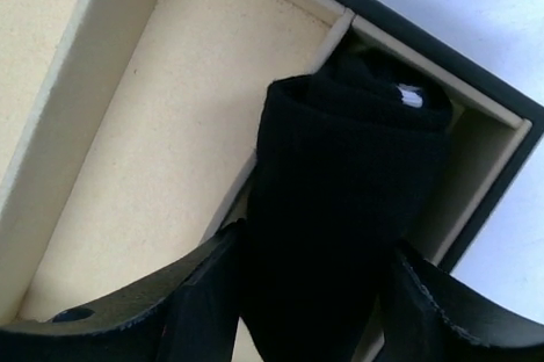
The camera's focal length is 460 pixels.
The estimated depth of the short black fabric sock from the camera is 111 millimetres.
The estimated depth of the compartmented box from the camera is 155 millimetres.
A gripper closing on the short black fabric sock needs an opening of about 42 millimetres.
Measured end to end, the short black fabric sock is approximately 95 millimetres.
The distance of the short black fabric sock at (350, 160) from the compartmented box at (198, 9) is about 85 millimetres.
